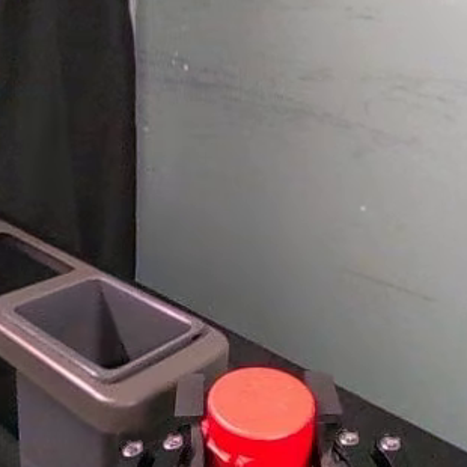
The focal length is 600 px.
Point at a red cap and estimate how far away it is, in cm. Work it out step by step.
Position in the image: (261, 433)
Opposite edges: (204, 437), (315, 437)
Size in the image = 315 − 204 = 111 px
True size ≈ 2.6 cm
Distance = focal length × true size / size in the image = 600 × 2.6 / 111 = 14.1 cm
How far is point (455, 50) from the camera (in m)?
0.640
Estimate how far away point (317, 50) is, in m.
0.752
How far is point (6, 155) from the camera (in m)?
0.956
